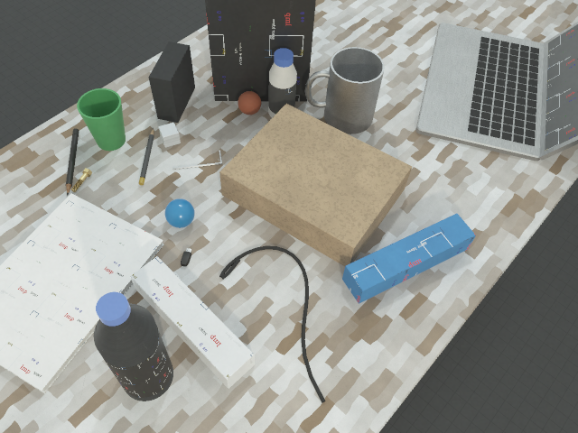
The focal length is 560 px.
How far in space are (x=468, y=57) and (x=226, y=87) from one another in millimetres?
464

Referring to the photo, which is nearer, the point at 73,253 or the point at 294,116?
the point at 73,253

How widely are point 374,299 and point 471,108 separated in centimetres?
41.6

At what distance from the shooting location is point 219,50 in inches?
34.82

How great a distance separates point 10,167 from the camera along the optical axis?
0.87 metres

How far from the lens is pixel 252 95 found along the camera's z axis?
93.0 centimetres

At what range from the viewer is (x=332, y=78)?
0.87 meters

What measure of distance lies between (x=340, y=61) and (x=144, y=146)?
0.35m

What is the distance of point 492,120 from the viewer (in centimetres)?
95.5

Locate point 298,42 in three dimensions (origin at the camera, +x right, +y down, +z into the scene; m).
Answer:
(0.015, -0.274, 0.876)

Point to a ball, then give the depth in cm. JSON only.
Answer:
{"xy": [249, 103], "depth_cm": 92.7}

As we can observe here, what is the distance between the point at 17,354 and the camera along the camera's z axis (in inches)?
27.26

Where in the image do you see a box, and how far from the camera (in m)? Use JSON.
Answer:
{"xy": [407, 257], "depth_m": 0.761}

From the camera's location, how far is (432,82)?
1005mm

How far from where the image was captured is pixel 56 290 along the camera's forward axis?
2.438 feet

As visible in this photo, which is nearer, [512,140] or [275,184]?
[275,184]

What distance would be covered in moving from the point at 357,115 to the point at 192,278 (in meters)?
0.38

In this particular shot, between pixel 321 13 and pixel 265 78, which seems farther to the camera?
pixel 321 13

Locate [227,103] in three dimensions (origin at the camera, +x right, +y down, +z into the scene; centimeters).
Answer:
(-10.8, -19.8, 97.2)
